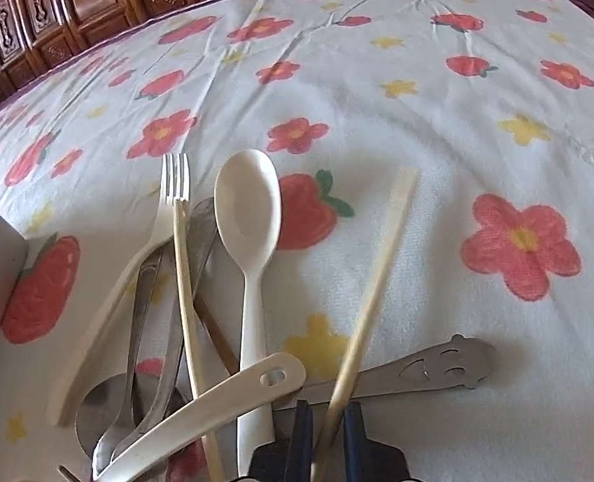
The camera is separated from the pale bamboo chopstick seen at (374, 285) by 5.7 in.
Seen from the camera, of the cream spoon seen at (248, 208) and the smiley-faced handle seen at (423, 366) the further one is the cream spoon.
The camera depth at the point at (517, 60) is 9.5 in.
From where the picture was taken, the point at (570, 88) is about 8.3 in away.
The point at (151, 53) has a depth from the camera of 16.3 in.
In this image, the depth of the point at (462, 419) is roughly 4.4 in.
Measured from the camera, the point at (77, 376) is 6.2 in away.
